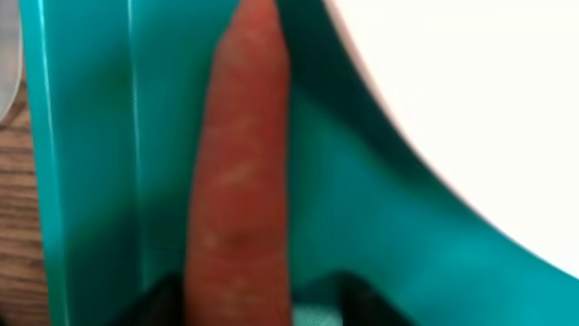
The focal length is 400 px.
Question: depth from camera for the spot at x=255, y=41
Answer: Maybe 3.3 inches.

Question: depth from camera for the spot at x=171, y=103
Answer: Maybe 3.5 inches.

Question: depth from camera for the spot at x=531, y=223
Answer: Maybe 2.8 inches.

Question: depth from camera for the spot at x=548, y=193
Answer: Maybe 2.9 inches.

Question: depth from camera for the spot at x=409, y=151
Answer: Maybe 3.6 inches.

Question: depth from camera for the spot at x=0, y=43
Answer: Maybe 3.2 inches.

